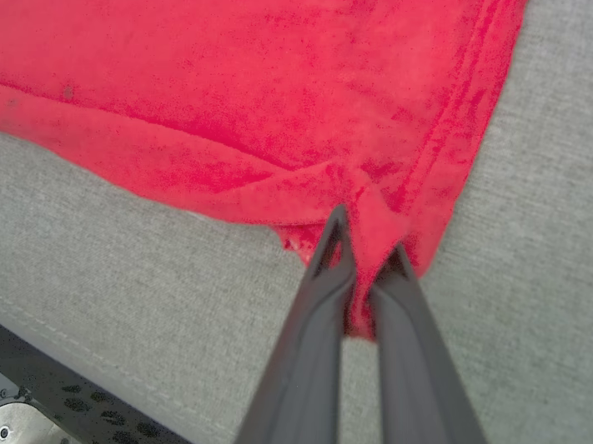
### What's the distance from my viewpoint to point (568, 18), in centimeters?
12.8 centimeters

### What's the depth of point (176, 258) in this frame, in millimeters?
159 millimeters

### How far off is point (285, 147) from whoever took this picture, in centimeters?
15.0 centimeters

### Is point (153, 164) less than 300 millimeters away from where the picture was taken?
yes

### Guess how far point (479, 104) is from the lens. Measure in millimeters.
132 millimeters

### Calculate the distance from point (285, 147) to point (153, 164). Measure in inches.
2.0 inches

